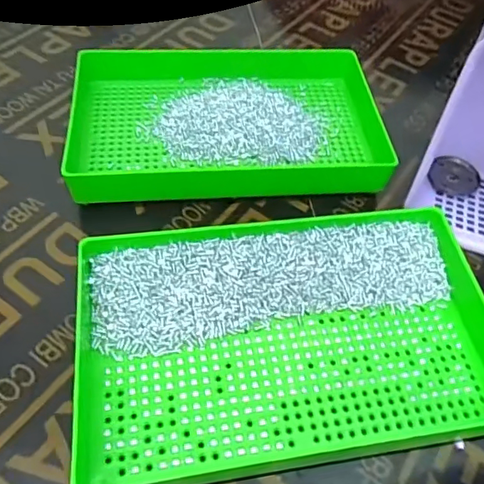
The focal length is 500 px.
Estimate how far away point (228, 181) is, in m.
0.404
